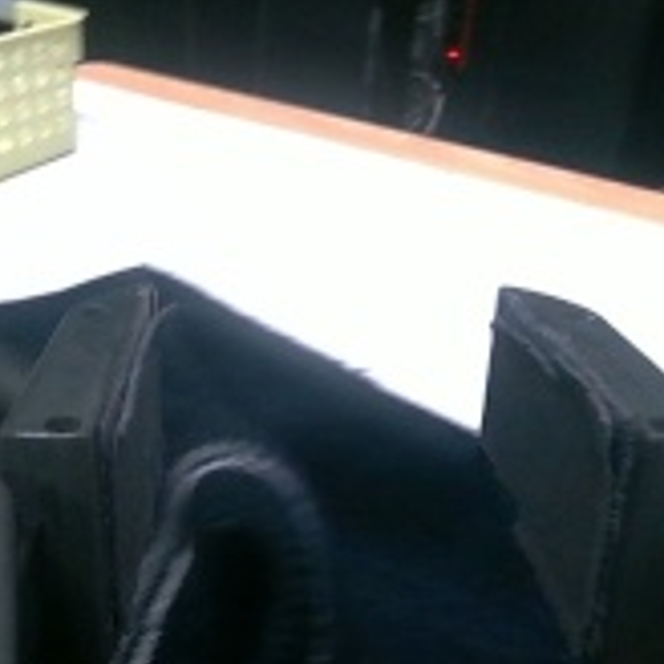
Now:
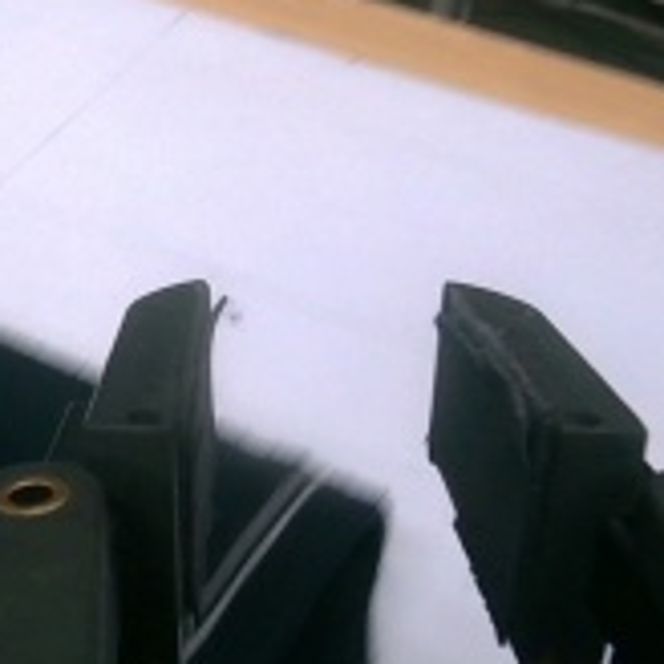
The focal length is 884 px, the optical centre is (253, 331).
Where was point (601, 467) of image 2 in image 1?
on the gripper
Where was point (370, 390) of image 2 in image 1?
out of view
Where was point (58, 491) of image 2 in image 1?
on the gripper
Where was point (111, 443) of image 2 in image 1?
on the gripper
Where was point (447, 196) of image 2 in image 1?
out of view
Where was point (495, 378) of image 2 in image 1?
on the gripper
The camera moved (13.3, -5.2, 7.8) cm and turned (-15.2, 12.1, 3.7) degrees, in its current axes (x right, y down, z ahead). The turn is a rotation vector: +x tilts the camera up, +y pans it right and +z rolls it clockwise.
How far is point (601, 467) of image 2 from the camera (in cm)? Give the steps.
Match in image 1: it moves with the camera, so can't triangulate
Depth by eye ≈ 7.5 cm
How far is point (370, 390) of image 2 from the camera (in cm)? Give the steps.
Match in image 1: out of view, so can't triangulate
Depth by eye ≈ 25.6 cm
